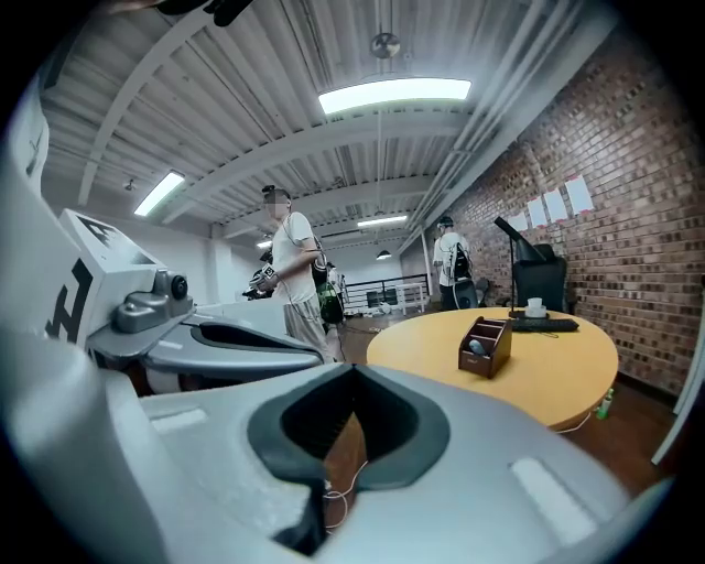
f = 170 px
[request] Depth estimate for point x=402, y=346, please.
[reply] Relative to the camera, point x=402, y=346 sits at a depth of 0.66 m.
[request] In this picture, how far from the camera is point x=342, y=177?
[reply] The range from the camera to point x=342, y=177 is 2.88 m.
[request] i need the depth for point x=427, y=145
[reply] In this image, the depth of point x=427, y=145 is roughly 2.10 m.
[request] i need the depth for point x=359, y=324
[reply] The distance from the camera to point x=359, y=324 is 3.92 m.
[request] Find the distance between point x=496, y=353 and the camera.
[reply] Point x=496, y=353 lies at roughly 0.33 m from the camera.
